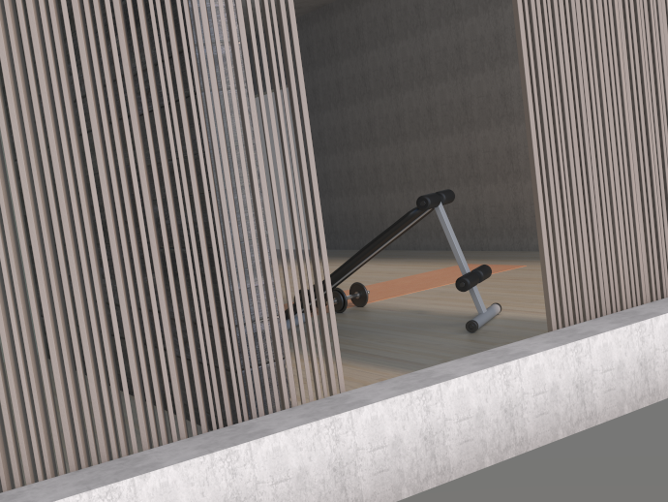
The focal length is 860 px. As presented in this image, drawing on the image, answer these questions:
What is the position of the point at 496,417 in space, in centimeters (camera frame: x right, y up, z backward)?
(52, -53, -278)

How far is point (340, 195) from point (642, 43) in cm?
665

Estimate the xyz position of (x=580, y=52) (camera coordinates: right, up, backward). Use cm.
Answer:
(92, 74, -329)

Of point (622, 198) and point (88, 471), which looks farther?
point (622, 198)

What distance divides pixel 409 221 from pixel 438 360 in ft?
3.17

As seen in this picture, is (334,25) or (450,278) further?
(334,25)

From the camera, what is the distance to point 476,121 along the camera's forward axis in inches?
314

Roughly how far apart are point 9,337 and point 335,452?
0.95 m

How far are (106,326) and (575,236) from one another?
185 centimetres

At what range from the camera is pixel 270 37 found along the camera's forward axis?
2557 mm

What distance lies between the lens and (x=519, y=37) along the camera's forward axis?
3142mm

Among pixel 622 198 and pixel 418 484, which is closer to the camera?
pixel 418 484

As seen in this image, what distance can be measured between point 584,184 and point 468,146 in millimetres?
4889

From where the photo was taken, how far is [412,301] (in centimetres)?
582

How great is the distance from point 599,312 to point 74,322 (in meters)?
2.04

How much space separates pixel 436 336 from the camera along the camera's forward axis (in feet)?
15.1

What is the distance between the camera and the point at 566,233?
10.7ft

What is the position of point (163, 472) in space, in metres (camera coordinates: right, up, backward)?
(-0.44, -0.56, -2.16)

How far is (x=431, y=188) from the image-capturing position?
28.4 ft

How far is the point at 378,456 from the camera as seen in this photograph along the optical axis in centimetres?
253

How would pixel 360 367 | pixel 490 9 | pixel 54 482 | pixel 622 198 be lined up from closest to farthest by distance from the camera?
pixel 54 482 → pixel 622 198 → pixel 360 367 → pixel 490 9

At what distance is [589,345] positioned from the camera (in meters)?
3.01

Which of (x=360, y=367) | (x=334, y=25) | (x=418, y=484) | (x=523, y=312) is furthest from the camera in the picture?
(x=334, y=25)
